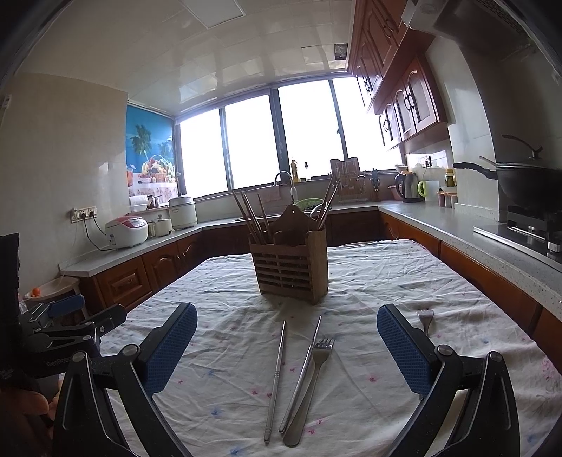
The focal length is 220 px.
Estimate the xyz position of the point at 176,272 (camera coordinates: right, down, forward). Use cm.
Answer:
(-76.9, 21.7, 138.9)

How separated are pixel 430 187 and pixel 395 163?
963 mm

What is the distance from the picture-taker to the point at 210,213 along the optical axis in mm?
2356

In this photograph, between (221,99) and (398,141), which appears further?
(221,99)

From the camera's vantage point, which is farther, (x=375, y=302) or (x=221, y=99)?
(x=221, y=99)

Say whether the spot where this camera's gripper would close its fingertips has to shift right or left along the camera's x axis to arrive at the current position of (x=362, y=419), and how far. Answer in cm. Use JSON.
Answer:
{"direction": "right", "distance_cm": 7.2}

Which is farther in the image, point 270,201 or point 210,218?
point 210,218

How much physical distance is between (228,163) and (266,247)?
2.21 m

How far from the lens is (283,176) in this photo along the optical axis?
7.088 feet

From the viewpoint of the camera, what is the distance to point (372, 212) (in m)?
1.45

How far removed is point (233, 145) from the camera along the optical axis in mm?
2319

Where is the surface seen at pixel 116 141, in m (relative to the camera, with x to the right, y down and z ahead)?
(-1.491, -0.884, 1.323)

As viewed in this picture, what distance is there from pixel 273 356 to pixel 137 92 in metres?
2.48

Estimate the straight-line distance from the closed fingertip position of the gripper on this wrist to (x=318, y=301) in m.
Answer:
0.29

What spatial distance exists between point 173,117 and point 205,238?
186.6cm

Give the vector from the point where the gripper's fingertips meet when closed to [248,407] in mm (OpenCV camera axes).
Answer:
(-41, 142, 51)

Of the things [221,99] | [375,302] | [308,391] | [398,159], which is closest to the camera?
[308,391]

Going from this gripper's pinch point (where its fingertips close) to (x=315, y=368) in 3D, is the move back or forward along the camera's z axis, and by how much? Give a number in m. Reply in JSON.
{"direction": "forward", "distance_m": 0.099}

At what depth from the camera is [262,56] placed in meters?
1.42

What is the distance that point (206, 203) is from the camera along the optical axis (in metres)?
2.35

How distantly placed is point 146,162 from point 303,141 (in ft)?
5.64

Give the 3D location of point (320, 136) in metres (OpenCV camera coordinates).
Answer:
(0.378, -1.120, 2.104)

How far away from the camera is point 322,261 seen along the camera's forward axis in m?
0.41

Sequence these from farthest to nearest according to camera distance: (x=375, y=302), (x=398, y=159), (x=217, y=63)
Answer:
(x=398, y=159) → (x=217, y=63) → (x=375, y=302)

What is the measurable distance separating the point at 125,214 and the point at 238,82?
179.0 centimetres

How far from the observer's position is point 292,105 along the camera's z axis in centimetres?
208.3

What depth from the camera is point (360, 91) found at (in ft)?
5.48
